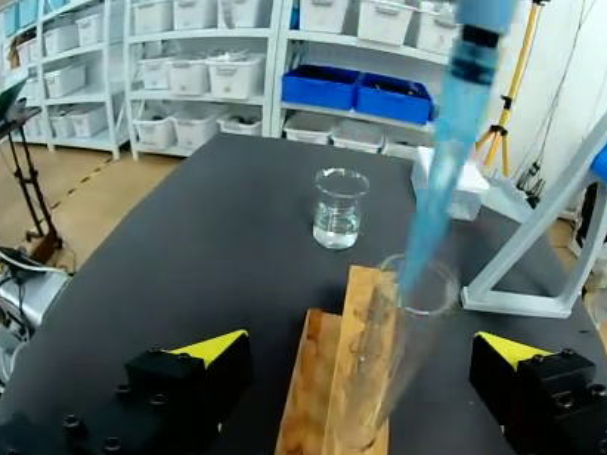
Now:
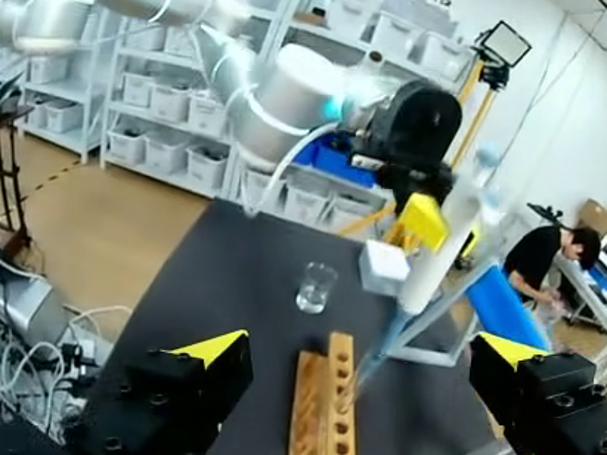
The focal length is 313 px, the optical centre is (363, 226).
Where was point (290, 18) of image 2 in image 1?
out of view
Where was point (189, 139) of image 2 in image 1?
[220, 110]
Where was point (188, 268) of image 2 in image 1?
[160, 208]
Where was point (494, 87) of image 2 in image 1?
[537, 2]
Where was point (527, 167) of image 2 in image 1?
[589, 92]
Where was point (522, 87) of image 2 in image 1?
[566, 5]
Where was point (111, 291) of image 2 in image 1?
hidden
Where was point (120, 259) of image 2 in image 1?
hidden
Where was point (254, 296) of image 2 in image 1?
[246, 232]
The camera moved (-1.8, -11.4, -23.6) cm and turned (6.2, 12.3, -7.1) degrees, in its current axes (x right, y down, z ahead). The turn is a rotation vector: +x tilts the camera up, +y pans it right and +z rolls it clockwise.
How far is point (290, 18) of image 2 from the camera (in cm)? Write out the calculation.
Match in image 1: out of view, so can't triangulate
Depth ≈ 149.2 cm
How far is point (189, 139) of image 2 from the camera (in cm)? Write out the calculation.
Match in image 1: (220, 110)
Lens distortion: too large to triangulate
Depth ≈ 201.9 cm
